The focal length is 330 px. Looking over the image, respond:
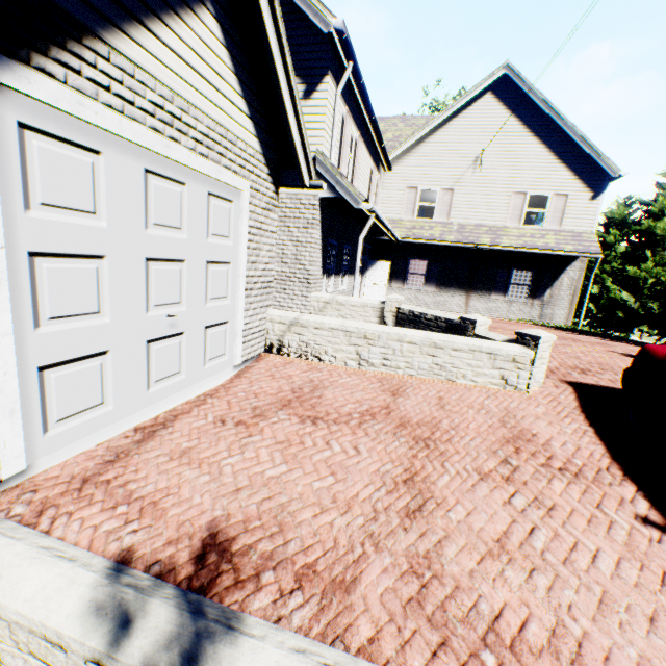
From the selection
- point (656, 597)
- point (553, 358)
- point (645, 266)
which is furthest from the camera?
point (645, 266)

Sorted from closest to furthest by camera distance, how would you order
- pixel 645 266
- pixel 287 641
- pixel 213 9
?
1. pixel 287 641
2. pixel 213 9
3. pixel 645 266

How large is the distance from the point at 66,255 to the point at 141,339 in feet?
3.84

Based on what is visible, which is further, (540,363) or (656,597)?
(540,363)

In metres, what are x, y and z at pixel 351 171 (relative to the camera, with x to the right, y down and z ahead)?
(0.60, -5.35, 11.02)

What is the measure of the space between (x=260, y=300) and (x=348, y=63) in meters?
6.57

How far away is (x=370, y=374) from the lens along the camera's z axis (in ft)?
20.4

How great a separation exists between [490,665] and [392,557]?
0.84m

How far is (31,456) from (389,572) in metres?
3.10

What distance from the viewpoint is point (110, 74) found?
2.90m

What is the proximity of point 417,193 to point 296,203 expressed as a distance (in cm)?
1057

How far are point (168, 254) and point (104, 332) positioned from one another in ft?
3.82

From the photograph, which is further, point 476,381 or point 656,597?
point 476,381

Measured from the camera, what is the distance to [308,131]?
323 inches

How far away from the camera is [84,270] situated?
3.00 metres

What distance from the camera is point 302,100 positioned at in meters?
8.11

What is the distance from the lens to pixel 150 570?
2.42m

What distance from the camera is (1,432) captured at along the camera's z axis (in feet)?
8.25

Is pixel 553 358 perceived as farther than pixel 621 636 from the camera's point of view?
Yes

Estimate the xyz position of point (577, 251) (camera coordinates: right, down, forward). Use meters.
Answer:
(10.64, -3.56, 14.52)

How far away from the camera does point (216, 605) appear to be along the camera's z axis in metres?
1.71

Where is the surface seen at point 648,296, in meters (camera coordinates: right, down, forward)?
(17.49, -2.05, 18.44)

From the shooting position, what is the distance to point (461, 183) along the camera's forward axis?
1638 cm
